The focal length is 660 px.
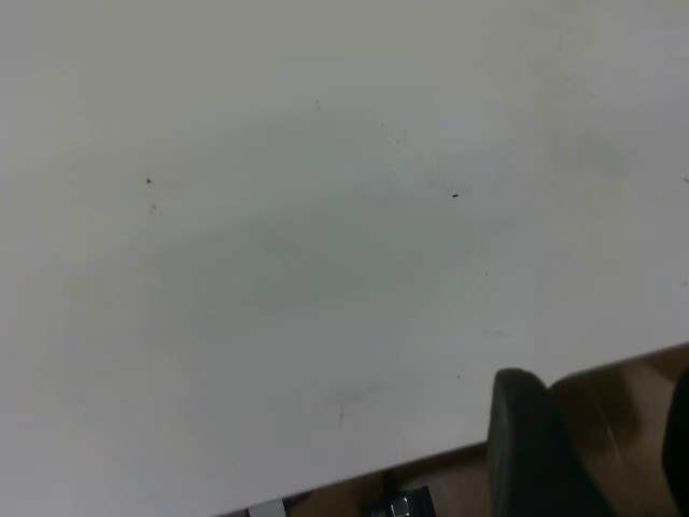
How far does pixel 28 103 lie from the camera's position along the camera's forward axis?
19.18 inches

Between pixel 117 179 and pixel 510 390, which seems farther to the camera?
pixel 117 179

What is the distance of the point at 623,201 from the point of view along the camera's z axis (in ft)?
1.464

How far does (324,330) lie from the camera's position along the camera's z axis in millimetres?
426

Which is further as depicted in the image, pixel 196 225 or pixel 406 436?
pixel 196 225

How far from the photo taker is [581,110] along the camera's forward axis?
46.8 centimetres

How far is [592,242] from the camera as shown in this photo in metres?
0.438

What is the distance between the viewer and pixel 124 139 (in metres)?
0.475

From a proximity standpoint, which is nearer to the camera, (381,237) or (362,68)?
(381,237)

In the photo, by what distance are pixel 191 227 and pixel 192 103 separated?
3.82 inches

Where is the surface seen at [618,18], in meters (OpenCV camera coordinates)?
(0.196, -0.183, 0.490)

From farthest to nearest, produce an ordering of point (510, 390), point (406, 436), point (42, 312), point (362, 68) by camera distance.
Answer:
point (362, 68) → point (42, 312) → point (406, 436) → point (510, 390)

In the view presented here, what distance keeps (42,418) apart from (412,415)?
23.1 centimetres

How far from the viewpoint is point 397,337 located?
42.3 centimetres

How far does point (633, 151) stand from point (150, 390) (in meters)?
0.359

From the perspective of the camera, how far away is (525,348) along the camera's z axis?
1.371 feet

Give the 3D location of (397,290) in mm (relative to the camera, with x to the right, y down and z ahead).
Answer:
(30, 16, 433)

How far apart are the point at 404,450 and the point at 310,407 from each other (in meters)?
0.063

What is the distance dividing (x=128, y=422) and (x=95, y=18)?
0.308 m

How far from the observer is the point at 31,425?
1.358 ft

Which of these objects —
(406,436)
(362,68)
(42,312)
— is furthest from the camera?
(362,68)

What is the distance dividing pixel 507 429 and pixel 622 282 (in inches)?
14.20

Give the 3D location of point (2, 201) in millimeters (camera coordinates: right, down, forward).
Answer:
(-243, -45, 463)
